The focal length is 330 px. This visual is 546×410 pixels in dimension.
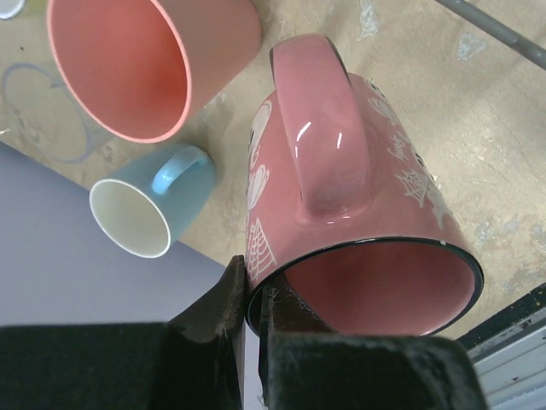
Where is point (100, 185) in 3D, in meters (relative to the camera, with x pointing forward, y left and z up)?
(0.272, 0.146, 0.018)

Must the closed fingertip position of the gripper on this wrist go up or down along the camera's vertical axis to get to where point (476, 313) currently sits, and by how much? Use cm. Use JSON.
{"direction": "down", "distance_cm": 8.6}

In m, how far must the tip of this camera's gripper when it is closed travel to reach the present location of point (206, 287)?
0.32

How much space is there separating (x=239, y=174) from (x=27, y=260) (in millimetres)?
290

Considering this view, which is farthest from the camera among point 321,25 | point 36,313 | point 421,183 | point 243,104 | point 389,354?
point 36,313

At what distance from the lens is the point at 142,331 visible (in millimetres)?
33

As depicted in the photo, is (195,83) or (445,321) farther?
(195,83)

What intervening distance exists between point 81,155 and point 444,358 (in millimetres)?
473

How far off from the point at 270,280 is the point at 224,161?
10.03 inches

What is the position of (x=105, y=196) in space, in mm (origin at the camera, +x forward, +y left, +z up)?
(293, 153, 11)

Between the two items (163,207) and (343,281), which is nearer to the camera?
(343,281)

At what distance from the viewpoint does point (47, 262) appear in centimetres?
40.8

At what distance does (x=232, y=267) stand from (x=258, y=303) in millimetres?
22

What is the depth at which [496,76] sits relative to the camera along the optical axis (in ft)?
0.74

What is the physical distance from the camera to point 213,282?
0.45 metres

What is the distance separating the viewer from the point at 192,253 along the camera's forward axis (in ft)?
1.49

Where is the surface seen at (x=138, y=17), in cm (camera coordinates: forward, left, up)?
(21.3, 9.0, 12.3)

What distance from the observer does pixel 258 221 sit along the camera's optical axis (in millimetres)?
123

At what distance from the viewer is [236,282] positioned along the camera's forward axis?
107 mm

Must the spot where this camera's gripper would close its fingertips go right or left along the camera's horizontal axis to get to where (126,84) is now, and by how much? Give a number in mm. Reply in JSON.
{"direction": "left", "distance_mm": 91}

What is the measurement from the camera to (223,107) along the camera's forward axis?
1.017 feet

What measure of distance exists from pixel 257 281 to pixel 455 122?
0.721ft

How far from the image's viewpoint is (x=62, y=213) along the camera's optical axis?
45.7 cm

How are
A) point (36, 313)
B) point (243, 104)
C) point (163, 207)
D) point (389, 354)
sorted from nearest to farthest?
point (389, 354), point (163, 207), point (243, 104), point (36, 313)

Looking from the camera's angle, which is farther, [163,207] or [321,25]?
[163,207]

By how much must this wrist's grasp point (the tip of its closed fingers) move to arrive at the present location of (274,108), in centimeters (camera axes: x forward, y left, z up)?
(0.5, -0.7, 7.0)

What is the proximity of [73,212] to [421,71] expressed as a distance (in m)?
0.46
